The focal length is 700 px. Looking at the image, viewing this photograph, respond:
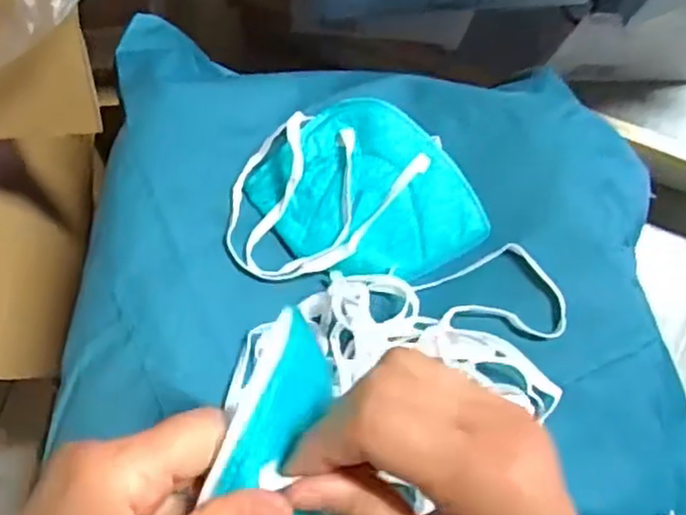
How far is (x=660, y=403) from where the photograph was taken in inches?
16.44

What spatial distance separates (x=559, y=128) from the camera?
1.462ft

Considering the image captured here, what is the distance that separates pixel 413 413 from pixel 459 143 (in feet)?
0.825

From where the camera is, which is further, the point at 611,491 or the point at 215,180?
the point at 215,180

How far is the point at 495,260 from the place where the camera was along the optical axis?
420 mm

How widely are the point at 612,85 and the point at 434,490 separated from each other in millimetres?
710

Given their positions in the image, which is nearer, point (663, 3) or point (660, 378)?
point (660, 378)

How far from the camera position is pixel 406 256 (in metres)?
0.428

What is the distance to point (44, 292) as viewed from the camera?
1.920 feet

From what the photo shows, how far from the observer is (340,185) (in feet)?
1.397

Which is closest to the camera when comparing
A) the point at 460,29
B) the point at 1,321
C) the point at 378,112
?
the point at 378,112

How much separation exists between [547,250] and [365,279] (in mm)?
104

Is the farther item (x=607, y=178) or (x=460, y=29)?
(x=460, y=29)

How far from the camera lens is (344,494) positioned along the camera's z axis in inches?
9.72

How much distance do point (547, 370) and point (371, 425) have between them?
202 mm

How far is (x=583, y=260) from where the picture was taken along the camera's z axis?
41.3 centimetres

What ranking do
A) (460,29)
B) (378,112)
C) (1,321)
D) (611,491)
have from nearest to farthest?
1. (611,491)
2. (378,112)
3. (1,321)
4. (460,29)

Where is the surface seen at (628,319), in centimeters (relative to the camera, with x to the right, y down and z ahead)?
(15.6, 3.5, 41.1)

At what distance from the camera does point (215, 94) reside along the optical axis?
46.1 centimetres

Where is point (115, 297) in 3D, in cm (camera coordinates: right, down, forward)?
(-13.7, 2.4, 40.8)

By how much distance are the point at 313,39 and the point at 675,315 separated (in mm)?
553

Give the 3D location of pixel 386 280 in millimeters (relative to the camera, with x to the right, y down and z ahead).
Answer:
(24, 14, 416)

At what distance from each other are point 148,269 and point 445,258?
177mm
